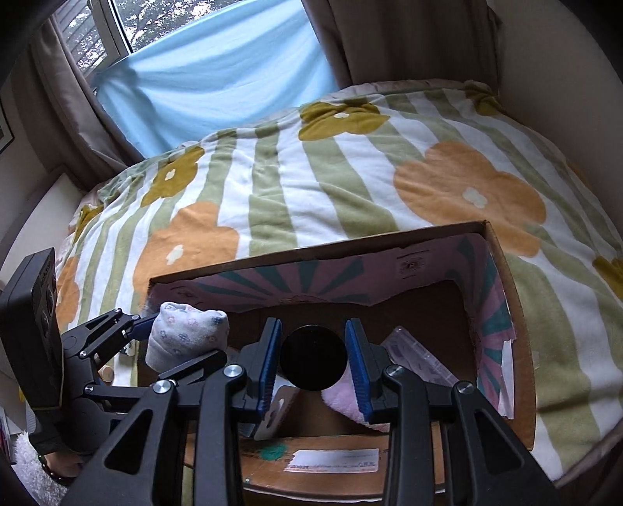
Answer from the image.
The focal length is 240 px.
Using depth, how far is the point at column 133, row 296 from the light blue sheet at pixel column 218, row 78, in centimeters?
It's about 95.5 centimeters.
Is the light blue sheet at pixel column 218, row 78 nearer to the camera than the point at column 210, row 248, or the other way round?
Going with the point at column 210, row 248.
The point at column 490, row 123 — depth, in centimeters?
Looks like 40.1 centimeters.
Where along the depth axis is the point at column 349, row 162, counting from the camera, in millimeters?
About 421 millimeters.
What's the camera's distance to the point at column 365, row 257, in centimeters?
Maybe 16.3 centimeters.
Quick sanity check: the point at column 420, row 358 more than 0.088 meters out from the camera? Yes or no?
yes
